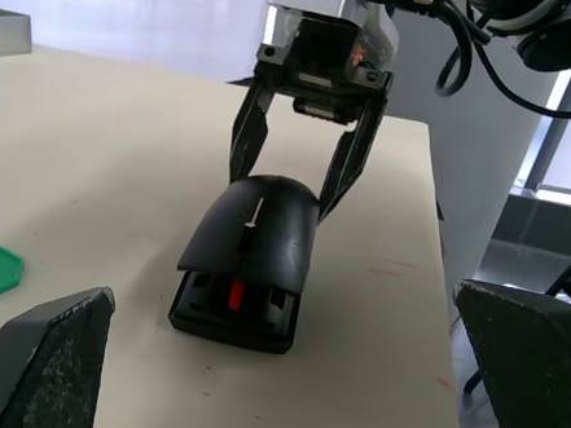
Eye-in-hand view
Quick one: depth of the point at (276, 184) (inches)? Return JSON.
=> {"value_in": 10.7}
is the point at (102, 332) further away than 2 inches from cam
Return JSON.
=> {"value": true}
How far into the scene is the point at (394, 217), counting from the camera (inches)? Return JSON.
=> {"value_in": 16.5}
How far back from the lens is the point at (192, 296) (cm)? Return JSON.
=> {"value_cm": 23.7}
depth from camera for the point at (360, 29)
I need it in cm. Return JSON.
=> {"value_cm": 26.2}
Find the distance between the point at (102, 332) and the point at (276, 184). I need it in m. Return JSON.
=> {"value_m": 0.186}
